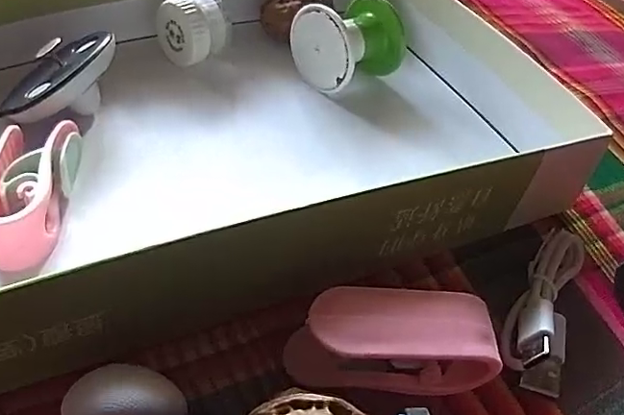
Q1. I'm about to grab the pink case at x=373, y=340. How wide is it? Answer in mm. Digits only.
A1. 24

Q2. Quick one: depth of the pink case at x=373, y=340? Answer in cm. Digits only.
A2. 12.4

